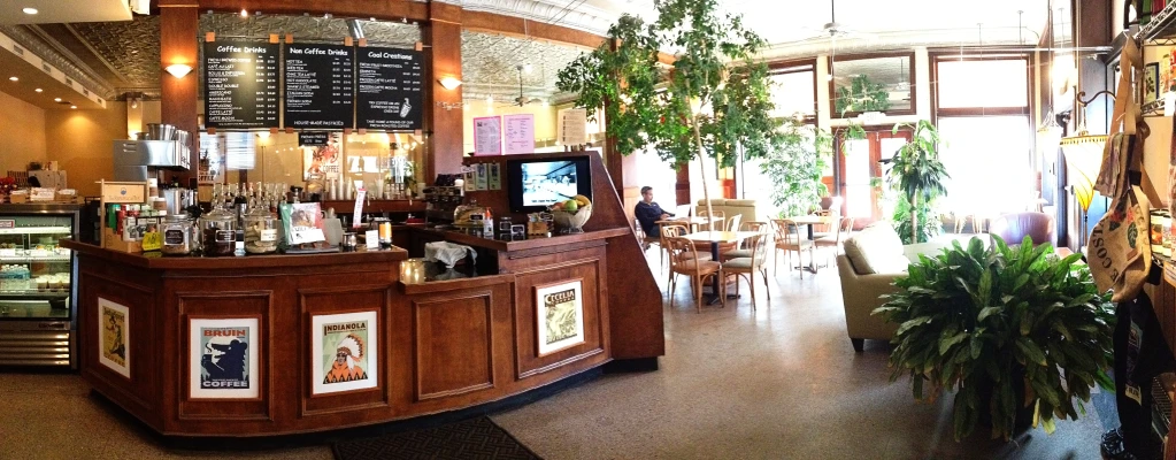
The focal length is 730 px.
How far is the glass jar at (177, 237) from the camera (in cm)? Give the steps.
Edge pixels: (177, 214), (177, 255)
Actual span ≈ 20.6 cm
Apparent span = 255 - 214 = 41 px
Depth = focal length × actual span / apparent span = 730 × 20.6 / 41 = 366.8 cm
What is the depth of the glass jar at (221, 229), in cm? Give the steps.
Edge pixels: (219, 208), (219, 256)
Actual span ≈ 24.0 cm
Apparent span = 256 - 208 = 48 px
Depth = focal length × actual span / apparent span = 730 × 24.0 / 48 = 365.0 cm
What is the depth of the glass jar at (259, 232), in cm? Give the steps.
Edge pixels: (261, 211), (261, 254)
Actual span ≈ 22.0 cm
Apparent span = 254 - 211 = 43 px
Depth = focal length × actual span / apparent span = 730 × 22.0 / 43 = 373.5 cm
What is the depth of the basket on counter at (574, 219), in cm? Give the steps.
Edge pixels: (552, 218), (591, 212)
Actual span ≈ 25.3 cm
Apparent span = √((591 - 552)² + (218 - 212)²) = 39 px
Depth = focal length × actual span / apparent span = 730 × 25.3 / 39 = 473.6 cm
